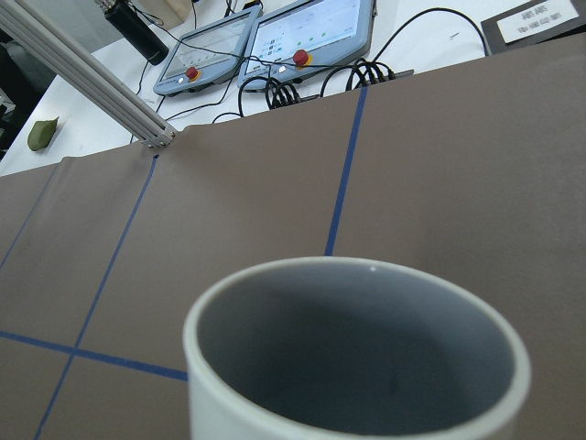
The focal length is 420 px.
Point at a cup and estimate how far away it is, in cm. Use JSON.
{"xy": [312, 347], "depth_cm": 15.2}
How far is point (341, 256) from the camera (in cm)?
45.6
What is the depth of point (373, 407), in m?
0.15
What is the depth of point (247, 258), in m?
0.53
